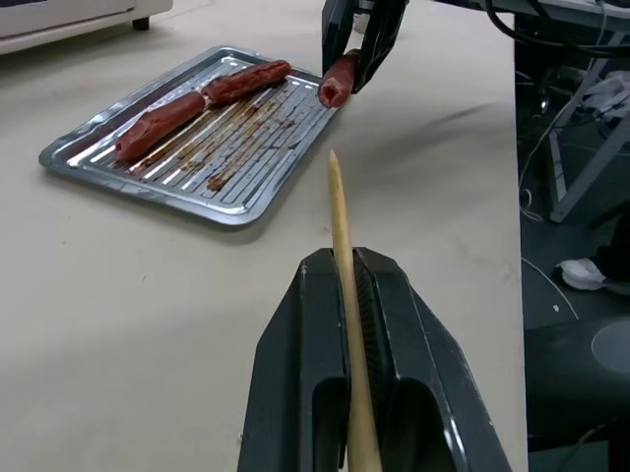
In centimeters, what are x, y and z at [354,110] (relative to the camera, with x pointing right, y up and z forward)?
(3.6, 10.8, 32.3)

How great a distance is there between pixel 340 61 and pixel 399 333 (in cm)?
19.0

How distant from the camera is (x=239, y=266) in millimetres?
187

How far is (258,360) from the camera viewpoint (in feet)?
0.211

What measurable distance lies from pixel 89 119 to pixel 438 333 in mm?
286

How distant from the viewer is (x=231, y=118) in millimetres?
285

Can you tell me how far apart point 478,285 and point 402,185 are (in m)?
0.086

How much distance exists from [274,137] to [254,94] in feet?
0.221

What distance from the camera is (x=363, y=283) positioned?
8.0 centimetres

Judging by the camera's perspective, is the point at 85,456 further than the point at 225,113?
No

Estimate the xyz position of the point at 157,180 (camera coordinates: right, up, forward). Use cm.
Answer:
(-9.0, 3.4, 22.3)

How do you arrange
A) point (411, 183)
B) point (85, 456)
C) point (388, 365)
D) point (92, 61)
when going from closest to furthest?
point (388, 365) → point (85, 456) → point (411, 183) → point (92, 61)

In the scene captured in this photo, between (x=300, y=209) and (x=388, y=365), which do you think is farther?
(x=300, y=209)

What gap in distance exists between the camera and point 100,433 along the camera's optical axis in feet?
0.416

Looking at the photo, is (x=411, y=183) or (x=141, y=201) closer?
(x=141, y=201)

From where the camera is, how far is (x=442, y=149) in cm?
29.3

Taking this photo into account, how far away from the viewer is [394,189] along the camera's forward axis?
249 millimetres

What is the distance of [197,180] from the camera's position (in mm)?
227

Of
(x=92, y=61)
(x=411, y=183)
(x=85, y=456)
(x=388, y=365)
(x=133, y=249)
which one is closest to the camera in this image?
(x=388, y=365)

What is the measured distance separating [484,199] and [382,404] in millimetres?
225

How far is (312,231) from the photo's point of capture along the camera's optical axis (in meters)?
0.208

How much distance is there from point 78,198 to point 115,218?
2.8 centimetres

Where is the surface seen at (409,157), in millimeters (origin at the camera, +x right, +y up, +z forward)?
(71, 59, 280)
